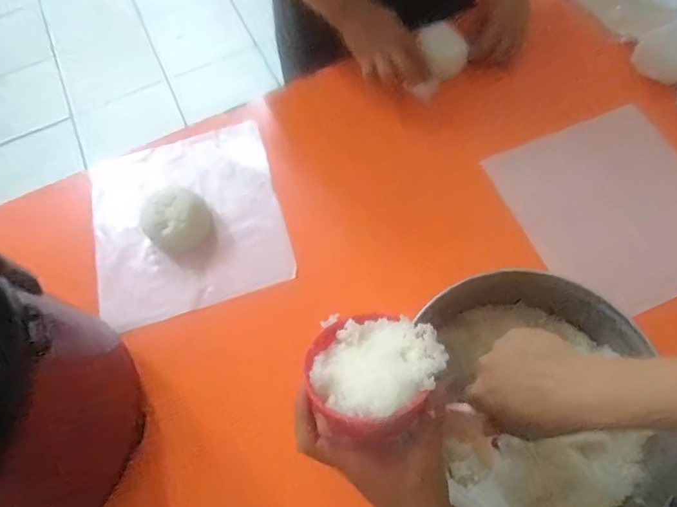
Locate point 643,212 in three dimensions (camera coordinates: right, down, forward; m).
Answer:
(0.397, -0.053, 0.572)

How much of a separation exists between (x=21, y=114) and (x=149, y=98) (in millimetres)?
547

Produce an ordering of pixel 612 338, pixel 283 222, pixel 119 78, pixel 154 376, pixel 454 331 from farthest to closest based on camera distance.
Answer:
pixel 119 78, pixel 283 222, pixel 154 376, pixel 454 331, pixel 612 338

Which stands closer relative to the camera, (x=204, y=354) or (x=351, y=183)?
(x=204, y=354)

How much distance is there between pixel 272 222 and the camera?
0.630m

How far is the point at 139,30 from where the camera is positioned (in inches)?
81.56

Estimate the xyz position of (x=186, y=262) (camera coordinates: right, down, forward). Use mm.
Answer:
(-193, 11, 614)

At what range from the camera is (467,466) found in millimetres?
428

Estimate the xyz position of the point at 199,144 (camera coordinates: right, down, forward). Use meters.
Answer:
(-0.204, -0.162, 0.709)

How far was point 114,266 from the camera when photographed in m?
0.628

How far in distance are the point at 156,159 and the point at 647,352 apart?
0.655m

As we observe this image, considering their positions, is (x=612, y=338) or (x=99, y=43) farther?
(x=99, y=43)

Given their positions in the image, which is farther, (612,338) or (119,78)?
(119,78)

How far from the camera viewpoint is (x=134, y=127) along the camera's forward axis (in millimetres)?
1802

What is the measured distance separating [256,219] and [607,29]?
1.987 ft

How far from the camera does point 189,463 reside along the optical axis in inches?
20.60

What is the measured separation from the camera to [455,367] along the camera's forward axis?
0.474 m

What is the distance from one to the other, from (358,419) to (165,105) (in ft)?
5.739

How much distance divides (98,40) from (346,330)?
87.27 inches

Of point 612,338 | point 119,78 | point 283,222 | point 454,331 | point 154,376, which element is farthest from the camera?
point 119,78

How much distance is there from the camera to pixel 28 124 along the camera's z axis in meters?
1.899

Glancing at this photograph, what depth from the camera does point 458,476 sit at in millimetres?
425

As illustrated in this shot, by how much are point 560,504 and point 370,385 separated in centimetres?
21.9
